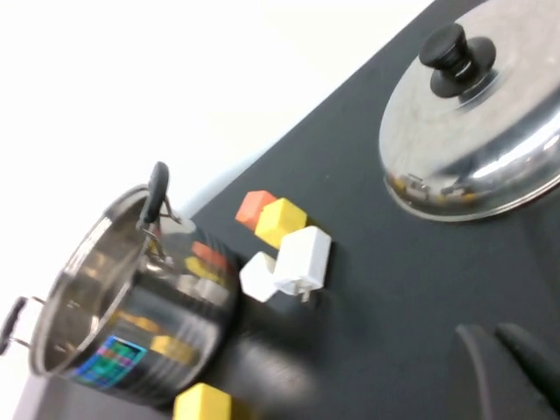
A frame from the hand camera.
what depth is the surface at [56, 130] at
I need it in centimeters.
Estimated at 74.5 cm.
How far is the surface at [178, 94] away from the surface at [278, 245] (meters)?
roughly 0.271 m
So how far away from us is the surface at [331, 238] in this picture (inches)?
The depth is 20.5 in.
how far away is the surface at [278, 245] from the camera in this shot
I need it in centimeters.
Looks like 57.3 cm.
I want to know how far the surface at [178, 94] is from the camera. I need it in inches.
Roughly 27.8 in.
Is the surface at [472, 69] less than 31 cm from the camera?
no
